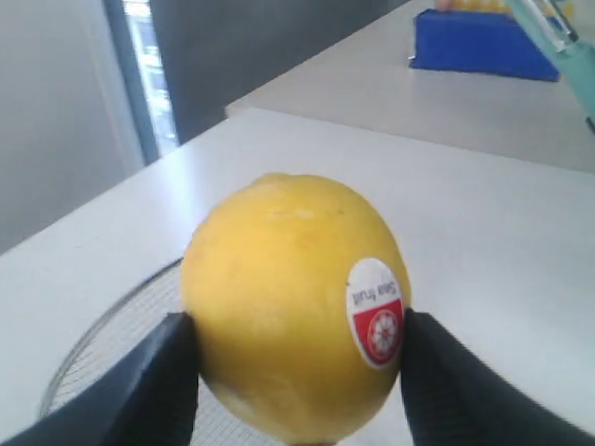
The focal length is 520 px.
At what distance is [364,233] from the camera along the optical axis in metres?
0.117

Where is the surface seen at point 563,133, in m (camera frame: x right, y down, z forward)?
(0.406, -0.137, 0.802)

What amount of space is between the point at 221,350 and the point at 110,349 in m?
0.365

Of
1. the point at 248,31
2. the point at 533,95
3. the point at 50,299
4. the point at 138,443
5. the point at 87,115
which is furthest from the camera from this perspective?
the point at 248,31

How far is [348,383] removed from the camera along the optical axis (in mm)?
107

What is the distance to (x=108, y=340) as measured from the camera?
443 mm

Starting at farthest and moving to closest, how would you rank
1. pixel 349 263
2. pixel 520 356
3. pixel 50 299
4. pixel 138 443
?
1. pixel 50 299
2. pixel 520 356
3. pixel 349 263
4. pixel 138 443

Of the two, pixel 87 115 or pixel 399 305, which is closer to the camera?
pixel 399 305

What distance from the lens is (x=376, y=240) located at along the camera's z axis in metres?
0.118

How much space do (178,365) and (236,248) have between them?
0.086 feet

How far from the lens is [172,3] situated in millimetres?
1161

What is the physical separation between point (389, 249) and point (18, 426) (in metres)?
0.428

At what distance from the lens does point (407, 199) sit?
65.8 centimetres

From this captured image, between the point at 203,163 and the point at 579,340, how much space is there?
0.532m

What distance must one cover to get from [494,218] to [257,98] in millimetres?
563

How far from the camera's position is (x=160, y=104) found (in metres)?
1.221

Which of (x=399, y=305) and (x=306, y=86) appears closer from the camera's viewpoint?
(x=399, y=305)

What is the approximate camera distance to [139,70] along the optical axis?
46.20 inches

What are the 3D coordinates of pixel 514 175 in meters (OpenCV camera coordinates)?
(0.286, -0.063, 0.692)

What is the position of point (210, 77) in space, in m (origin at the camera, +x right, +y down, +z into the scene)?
(-0.223, -0.373, 1.321)

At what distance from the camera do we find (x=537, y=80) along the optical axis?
100.6 centimetres

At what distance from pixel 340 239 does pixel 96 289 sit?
1.646 ft

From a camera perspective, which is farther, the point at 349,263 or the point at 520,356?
the point at 520,356
